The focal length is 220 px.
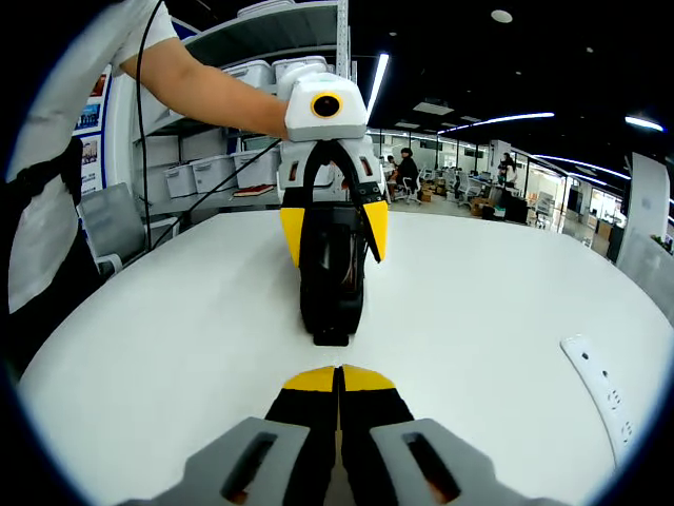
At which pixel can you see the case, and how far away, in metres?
(333, 274), 0.138 metres

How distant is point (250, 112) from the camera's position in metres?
0.230

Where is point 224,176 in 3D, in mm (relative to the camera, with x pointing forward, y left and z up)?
(1240, 753, 549)

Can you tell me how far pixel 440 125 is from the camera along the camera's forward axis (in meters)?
4.700

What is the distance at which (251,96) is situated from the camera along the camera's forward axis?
0.221 m

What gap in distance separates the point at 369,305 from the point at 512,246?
0.362 meters

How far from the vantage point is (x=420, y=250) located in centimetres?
31.8

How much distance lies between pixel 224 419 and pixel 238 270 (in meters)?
0.192

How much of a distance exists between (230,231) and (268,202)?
2.172 ft

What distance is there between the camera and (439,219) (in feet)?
1.603

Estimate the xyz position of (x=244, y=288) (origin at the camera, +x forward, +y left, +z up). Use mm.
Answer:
(220, 101, -29)

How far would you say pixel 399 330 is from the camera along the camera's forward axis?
167 mm

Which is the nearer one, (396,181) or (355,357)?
(355,357)

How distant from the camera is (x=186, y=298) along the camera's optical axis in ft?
0.639

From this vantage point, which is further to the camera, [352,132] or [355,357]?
[352,132]

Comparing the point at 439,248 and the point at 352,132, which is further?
the point at 439,248

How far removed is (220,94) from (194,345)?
303 millimetres

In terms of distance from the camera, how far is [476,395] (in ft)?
0.338
